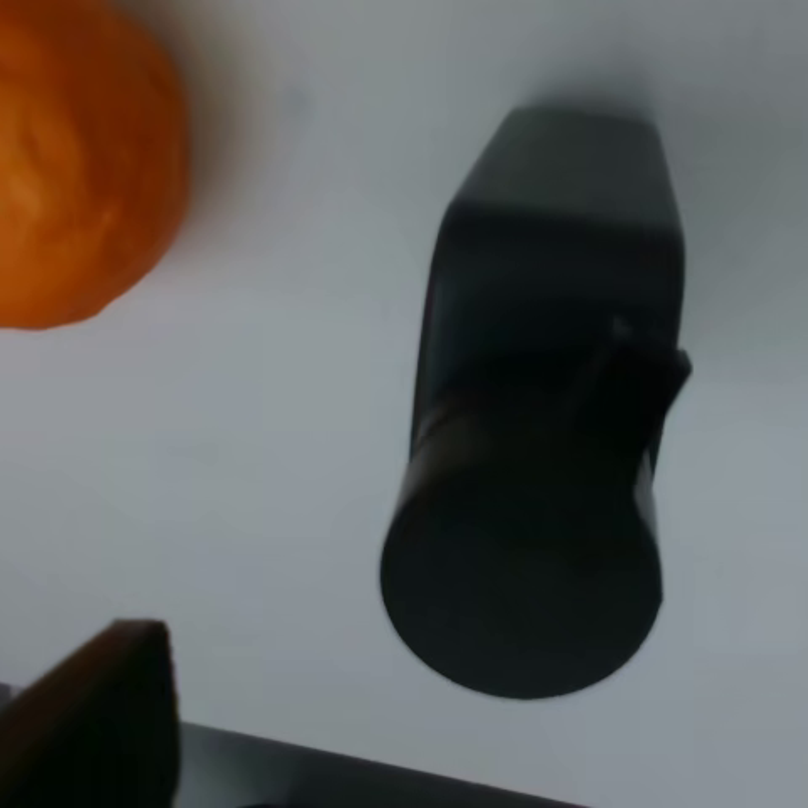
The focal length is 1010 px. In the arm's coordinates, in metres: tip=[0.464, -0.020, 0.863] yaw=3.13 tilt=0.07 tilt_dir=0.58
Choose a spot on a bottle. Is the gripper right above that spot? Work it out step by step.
Bottle: at (537, 404)
Spot straight below the gripper: (513, 668)
Error right in the image ≈ 0.003 m
Error up in the image ≈ 0.028 m
Image right, in the arm's axes = (cos(yaw), sin(yaw)) = (cos(3.13), sin(3.13)) = (-1.000, 0.012)
Image up, in the arm's axes = (-sin(yaw), cos(yaw)) = (-0.012, -1.000)
Move = error right * image right + error up * image up = 0.003 * (-1.000, 0.012) + 0.028 * (-0.012, -1.000) = (-0.003, -0.028) m
Goal = tip + move = (0.464, -0.020) + (-0.003, -0.028) = (0.461, -0.048) m
Length of the move = sqrt((-0.003)^2 + (-0.028)^2) = 0.028 m
Lined up (within 0.02 m)? 0.028 >= 0.02, so no
